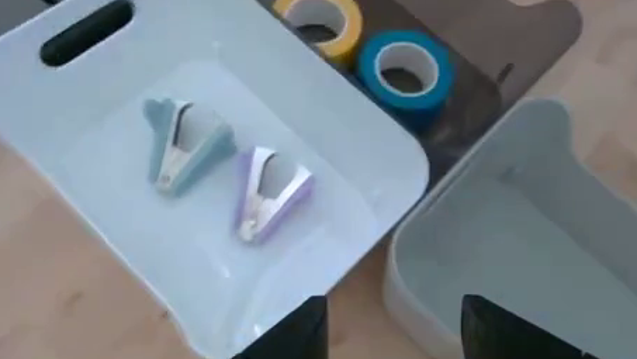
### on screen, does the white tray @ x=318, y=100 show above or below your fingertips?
The white tray @ x=318, y=100 appears above the fingertips in the 2D image.

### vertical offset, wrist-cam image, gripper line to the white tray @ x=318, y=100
According to the wrist camera, the white tray @ x=318, y=100 sits relative to the claw's center line at 37 mm up.

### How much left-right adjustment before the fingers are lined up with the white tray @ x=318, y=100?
Centering the tool tip on the white tray @ x=318, y=100 calls for a sideways translation of 29 mm left.

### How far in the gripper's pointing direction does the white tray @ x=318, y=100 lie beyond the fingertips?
The fingertips would come level with the white tray @ x=318, y=100 after a forward move of 170 mm.

